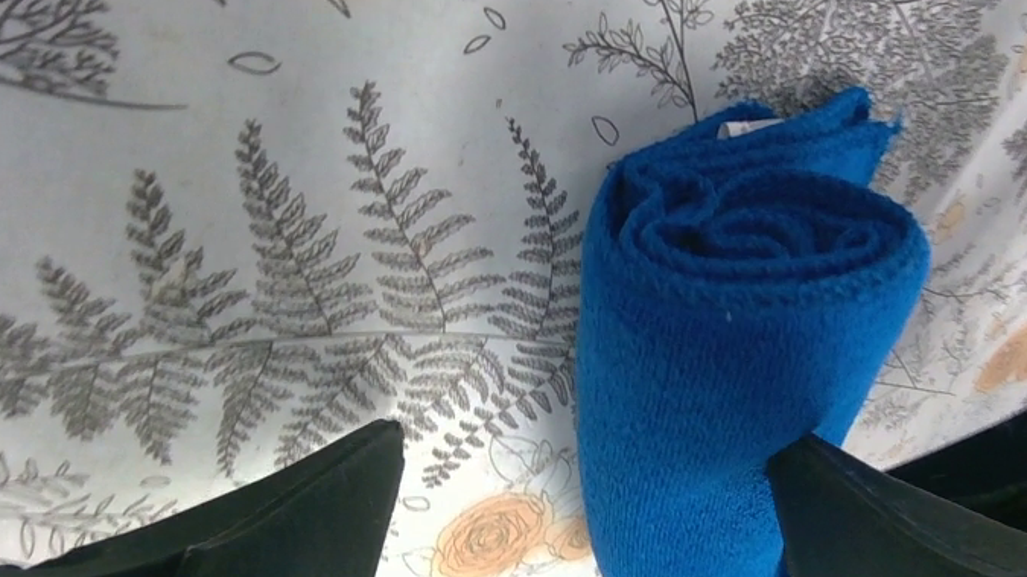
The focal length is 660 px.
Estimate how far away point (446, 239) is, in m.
0.136
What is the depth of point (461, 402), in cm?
16.5
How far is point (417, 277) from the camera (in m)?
0.137
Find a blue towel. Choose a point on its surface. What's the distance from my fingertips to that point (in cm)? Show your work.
Where the fingertips would meet: pixel (583, 435), depth ≈ 14.9 cm
Blue towel: pixel (755, 262), depth ≈ 12.0 cm
Ahead = object depth - fingertip depth = 12.0 - 14.9 = -2.9 cm
Right of the fingertips ≈ 3.2 cm
Down from the fingertips ≈ -3.5 cm
Straight-line distance = √(ahead² + right² + down²) = √((-2.9)² + 3.2² + (-3.5)²) = 5.6 cm
